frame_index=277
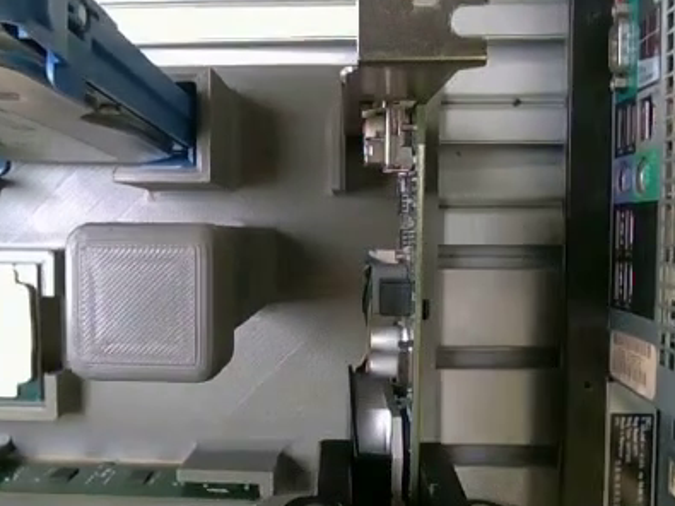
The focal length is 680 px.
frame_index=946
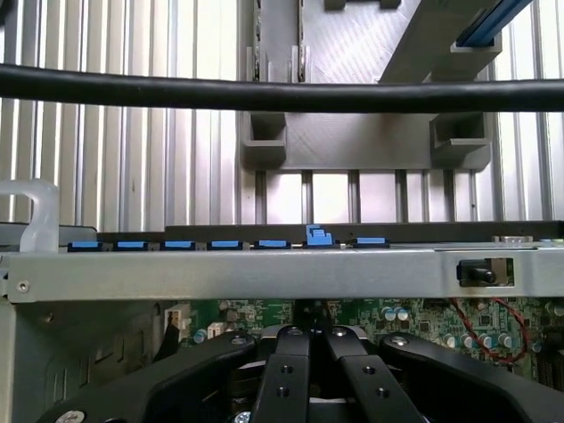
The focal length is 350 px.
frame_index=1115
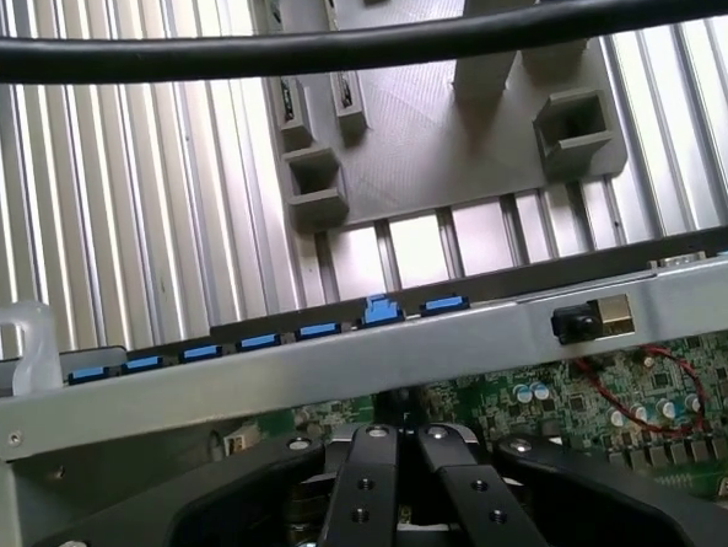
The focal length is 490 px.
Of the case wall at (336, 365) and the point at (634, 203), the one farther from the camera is the point at (634, 203).
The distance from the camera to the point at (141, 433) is 14 centimetres.
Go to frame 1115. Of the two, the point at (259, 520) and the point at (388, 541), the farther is the point at (259, 520).
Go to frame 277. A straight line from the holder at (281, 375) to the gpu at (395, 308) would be 12 centimetres long.
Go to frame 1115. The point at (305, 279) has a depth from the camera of 31 centimetres.
